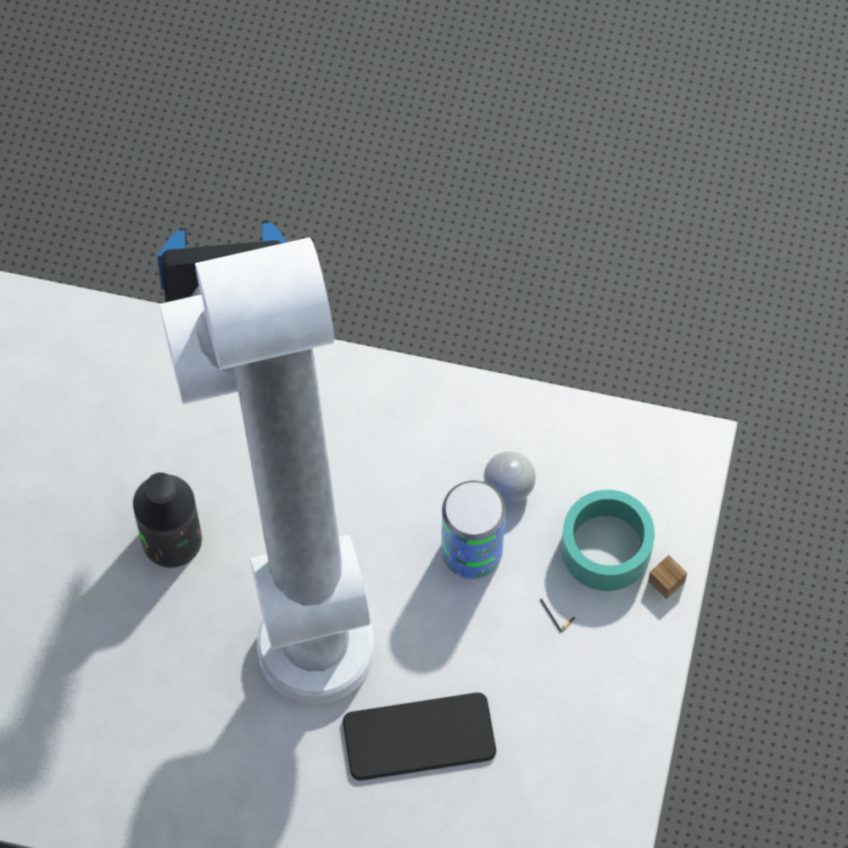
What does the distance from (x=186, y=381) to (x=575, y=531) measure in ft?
2.105

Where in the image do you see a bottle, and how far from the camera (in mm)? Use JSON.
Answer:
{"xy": [167, 520], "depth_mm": 2871}

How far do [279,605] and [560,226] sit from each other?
4.913ft

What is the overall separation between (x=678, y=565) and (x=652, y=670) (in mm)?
115

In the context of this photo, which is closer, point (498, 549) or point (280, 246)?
point (280, 246)

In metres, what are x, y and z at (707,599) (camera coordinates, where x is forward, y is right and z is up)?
(3.864, 0.395, -0.245)

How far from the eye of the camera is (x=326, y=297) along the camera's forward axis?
235.6 cm

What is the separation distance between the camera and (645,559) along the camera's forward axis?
2928 mm

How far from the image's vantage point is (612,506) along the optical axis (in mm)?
2972

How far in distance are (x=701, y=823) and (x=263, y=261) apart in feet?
5.280

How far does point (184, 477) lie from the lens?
9.894ft

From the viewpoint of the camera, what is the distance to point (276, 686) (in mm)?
2901

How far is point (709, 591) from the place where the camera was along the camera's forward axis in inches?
152.35

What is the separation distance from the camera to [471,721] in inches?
113.95

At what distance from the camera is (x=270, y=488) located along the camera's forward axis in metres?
2.570

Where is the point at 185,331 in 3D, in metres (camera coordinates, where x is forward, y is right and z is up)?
(2.486, -0.214, 0.082)

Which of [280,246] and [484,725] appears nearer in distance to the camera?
[280,246]

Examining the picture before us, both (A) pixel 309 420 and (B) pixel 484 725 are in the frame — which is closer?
(A) pixel 309 420

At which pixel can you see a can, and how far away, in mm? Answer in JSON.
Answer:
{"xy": [472, 529], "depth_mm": 2860}
